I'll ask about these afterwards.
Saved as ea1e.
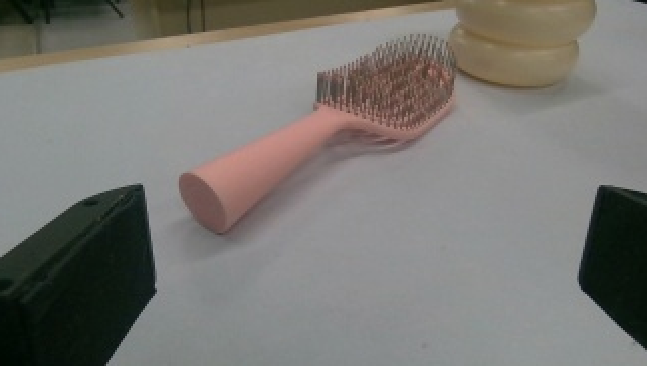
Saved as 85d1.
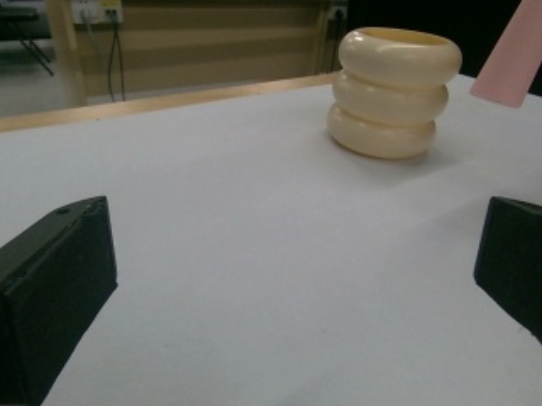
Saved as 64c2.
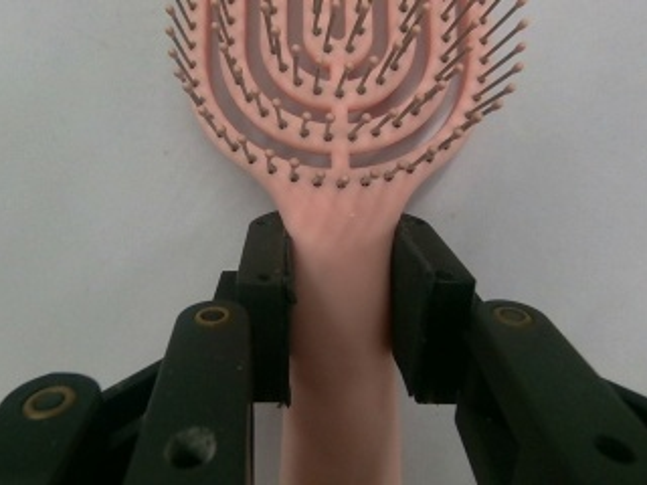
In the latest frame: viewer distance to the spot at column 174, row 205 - 11 centimetres
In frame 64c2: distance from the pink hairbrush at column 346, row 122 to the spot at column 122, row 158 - 6 centimetres
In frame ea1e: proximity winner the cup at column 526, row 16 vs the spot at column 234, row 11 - The cup at column 526, row 16
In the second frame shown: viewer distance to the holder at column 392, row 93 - 31 centimetres
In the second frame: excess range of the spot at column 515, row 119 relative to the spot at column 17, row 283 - 42 centimetres
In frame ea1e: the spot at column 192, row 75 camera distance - 35 centimetres
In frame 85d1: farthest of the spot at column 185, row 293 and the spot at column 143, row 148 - The spot at column 143, row 148
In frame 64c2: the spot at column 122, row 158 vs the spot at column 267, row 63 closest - The spot at column 267, row 63
